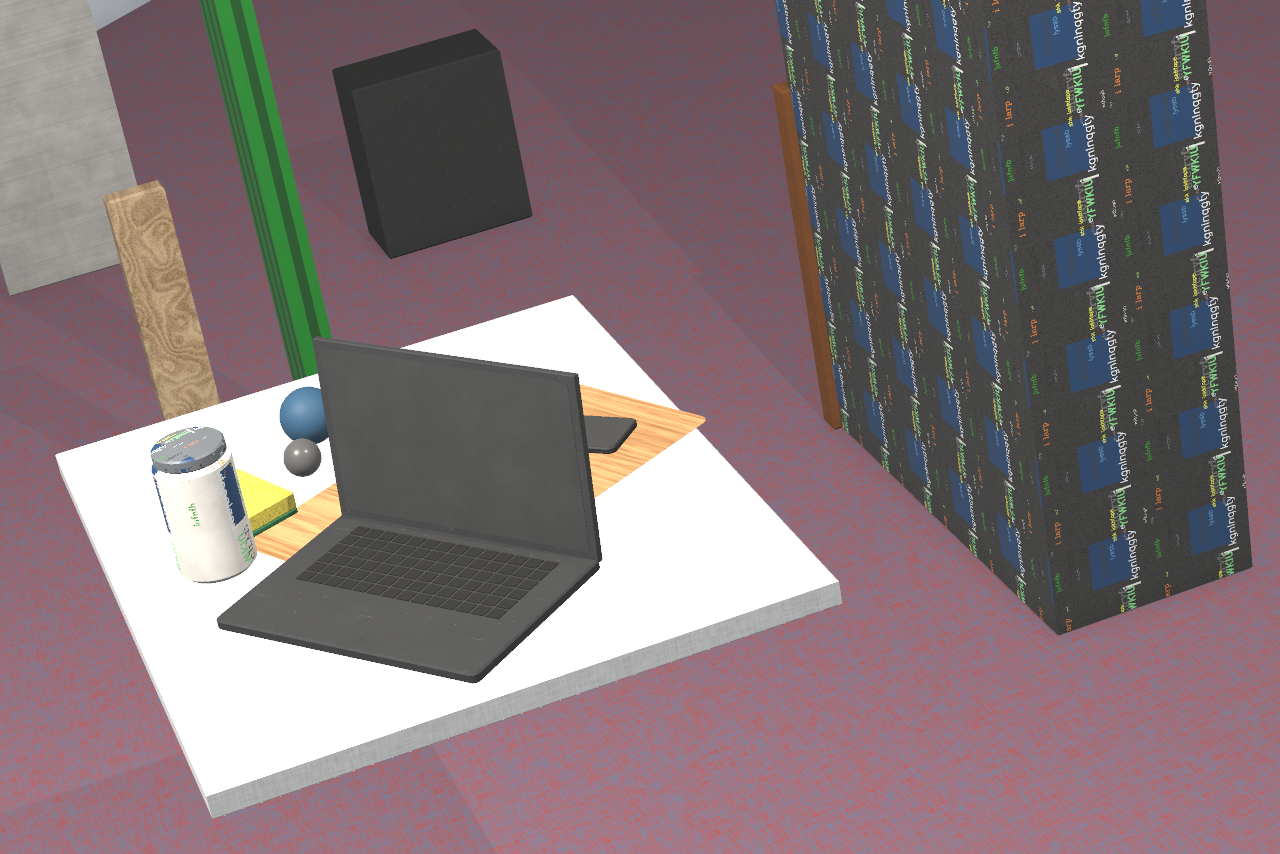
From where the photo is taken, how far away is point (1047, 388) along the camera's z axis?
161.95 inches

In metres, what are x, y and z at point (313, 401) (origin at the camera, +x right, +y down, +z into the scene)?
(-0.371, -0.029, 3.391)

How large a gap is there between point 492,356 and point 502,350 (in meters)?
0.017

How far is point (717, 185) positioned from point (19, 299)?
142.2 cm

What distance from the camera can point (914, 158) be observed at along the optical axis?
4249mm

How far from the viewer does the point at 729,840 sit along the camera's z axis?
3.986 metres

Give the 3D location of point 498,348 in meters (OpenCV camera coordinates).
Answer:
(-0.169, -0.094, 3.571)

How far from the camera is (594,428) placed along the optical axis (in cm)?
332.9

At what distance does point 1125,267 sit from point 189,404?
1692mm

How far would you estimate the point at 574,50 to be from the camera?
22.149ft

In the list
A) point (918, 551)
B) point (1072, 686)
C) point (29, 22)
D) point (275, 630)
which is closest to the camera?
point (275, 630)

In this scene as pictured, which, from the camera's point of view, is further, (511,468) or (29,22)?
(29,22)

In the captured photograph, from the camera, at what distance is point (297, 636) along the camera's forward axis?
3026 millimetres

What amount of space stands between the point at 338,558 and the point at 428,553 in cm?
9.9

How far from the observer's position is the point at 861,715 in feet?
13.766

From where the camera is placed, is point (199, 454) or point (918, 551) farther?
point (918, 551)

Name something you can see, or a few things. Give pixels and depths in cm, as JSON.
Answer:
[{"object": "jar", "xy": [203, 505], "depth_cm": 312.9}, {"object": "laptop", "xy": [437, 513], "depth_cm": 316.0}]

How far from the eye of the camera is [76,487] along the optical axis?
3431 millimetres
